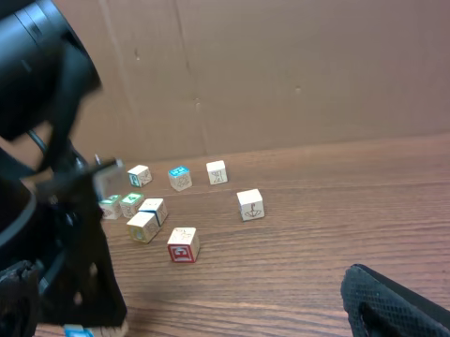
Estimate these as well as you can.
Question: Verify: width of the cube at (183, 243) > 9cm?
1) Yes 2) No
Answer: 2)

